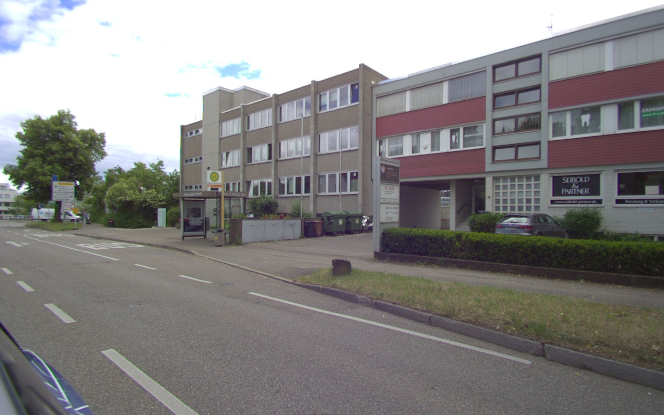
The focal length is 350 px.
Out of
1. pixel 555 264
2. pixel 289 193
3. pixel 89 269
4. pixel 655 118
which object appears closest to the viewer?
pixel 555 264

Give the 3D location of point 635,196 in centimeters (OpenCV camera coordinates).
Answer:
(1441, -43, 1610)

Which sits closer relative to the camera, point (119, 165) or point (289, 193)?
point (289, 193)

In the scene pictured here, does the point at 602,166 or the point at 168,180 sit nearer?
the point at 602,166

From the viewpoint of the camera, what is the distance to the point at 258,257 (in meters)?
11.7

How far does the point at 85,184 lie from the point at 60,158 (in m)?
4.33

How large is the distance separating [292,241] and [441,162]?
11.8 meters

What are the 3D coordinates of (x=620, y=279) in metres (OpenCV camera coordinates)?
(5.87, 1.41, 6.90)

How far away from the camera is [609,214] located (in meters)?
16.6

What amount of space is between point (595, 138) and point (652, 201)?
3632 millimetres

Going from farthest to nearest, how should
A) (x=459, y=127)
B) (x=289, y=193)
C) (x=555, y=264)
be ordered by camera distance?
(x=289, y=193) → (x=459, y=127) → (x=555, y=264)

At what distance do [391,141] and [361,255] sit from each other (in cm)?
1535

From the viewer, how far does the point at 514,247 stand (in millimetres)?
8537

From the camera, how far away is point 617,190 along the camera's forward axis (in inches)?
649

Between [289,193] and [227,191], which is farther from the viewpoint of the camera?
[289,193]

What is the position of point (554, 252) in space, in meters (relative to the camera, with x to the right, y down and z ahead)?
(5.32, 1.05, 8.05)

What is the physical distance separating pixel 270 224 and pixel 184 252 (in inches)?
190

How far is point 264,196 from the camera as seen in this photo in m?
29.0

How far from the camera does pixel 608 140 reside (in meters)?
16.5

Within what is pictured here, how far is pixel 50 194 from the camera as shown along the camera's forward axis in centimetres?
4516

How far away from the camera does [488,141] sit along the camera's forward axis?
20.0m

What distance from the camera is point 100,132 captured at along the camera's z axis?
49.9 m

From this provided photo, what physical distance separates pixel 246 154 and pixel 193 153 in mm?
10632
